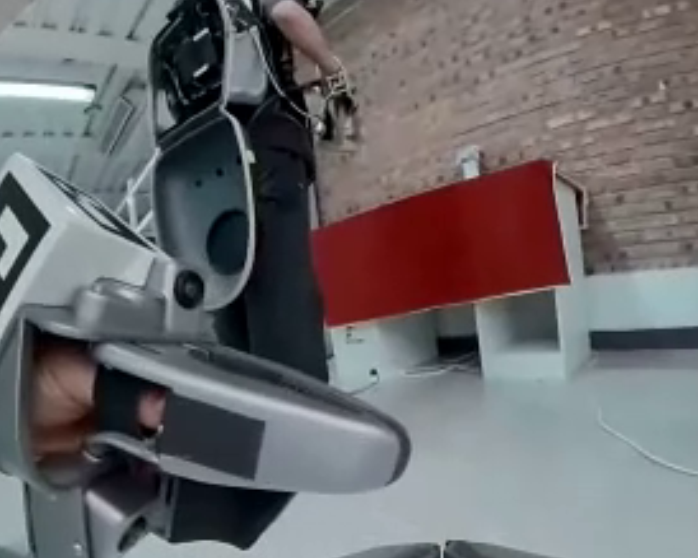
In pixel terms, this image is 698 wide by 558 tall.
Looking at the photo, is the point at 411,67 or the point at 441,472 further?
the point at 411,67

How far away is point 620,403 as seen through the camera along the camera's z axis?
902mm

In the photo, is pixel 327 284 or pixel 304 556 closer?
pixel 304 556

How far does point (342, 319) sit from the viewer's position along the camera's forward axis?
1.813m

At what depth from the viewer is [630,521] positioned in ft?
1.377

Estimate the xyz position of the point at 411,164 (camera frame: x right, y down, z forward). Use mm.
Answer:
(364, -716, 2361)

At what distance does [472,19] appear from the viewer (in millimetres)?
2040

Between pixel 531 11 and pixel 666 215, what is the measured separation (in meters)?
1.345

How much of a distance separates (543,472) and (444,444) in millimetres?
340

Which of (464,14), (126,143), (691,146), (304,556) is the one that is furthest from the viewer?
(126,143)

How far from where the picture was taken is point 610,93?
1552mm

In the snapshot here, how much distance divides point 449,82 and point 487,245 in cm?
131.0

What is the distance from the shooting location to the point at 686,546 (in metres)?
0.311

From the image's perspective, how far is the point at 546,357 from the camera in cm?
132.6

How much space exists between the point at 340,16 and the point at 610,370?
3008 mm

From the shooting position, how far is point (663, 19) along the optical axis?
52.45 inches

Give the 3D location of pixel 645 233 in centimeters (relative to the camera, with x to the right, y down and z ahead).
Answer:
(137.0, -27.7, 146.9)

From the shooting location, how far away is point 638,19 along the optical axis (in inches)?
55.87

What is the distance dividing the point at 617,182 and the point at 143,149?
464.3 centimetres

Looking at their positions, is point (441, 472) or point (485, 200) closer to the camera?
point (441, 472)

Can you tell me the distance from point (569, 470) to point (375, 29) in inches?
112.81

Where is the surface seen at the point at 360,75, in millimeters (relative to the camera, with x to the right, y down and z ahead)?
(29, -1414, 2620)

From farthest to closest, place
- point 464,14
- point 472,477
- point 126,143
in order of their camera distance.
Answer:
1. point 126,143
2. point 464,14
3. point 472,477
